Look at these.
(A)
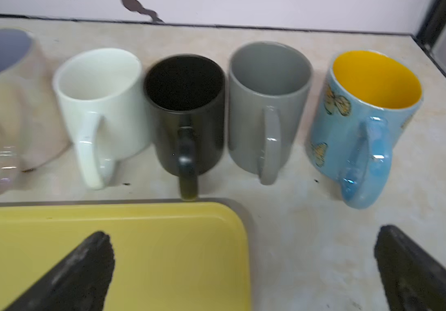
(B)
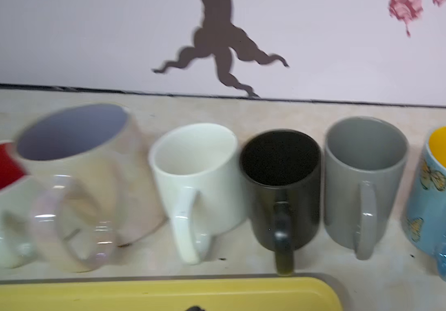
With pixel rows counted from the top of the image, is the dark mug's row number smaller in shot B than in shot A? No
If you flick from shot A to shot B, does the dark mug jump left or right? Right
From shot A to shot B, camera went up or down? Up
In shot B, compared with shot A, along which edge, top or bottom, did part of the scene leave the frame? Bottom
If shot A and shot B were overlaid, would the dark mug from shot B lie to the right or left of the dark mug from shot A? Right
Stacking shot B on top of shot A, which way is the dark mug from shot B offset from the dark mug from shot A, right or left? Right
